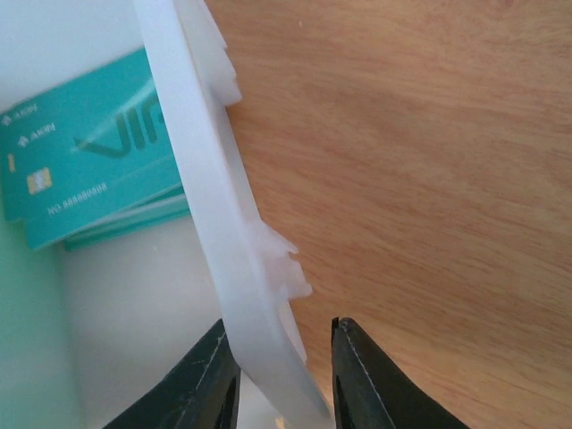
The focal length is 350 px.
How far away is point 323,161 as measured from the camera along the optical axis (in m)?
0.153

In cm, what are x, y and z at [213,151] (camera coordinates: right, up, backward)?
(-1.5, 1.3, -7.7)

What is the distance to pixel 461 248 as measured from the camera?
135 millimetres

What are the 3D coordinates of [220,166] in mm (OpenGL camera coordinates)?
(-14, 10, -77)

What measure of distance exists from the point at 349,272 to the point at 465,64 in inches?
4.01

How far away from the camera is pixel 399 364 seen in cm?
13.1

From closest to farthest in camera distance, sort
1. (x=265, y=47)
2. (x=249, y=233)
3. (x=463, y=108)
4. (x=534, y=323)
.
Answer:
(x=249, y=233) → (x=534, y=323) → (x=463, y=108) → (x=265, y=47)

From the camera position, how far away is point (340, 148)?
153 mm

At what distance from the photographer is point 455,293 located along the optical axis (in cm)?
13.2

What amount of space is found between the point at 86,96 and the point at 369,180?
0.127 m

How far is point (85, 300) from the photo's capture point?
15.7cm

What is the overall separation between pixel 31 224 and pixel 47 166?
2.5 cm

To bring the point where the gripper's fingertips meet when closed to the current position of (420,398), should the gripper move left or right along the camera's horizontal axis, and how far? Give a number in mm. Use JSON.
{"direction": "right", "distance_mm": 21}

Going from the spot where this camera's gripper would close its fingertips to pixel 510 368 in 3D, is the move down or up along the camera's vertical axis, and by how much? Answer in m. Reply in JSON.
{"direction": "down", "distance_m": 0.022}

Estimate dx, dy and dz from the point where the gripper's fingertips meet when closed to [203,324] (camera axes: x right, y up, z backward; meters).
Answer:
(-0.034, -0.014, -0.052)

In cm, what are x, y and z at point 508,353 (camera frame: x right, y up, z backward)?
(8.1, -5.1, -12.5)

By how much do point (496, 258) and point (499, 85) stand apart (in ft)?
0.238

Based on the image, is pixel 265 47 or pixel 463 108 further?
pixel 265 47

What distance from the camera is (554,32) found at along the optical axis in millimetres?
145

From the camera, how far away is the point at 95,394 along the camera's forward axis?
0.148 metres

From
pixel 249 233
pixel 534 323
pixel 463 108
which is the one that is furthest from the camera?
pixel 463 108

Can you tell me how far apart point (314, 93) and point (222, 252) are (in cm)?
11.1

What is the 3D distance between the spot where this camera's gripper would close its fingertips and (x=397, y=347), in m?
0.059

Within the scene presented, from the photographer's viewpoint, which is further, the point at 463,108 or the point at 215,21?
the point at 215,21

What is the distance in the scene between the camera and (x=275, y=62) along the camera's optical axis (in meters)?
0.168
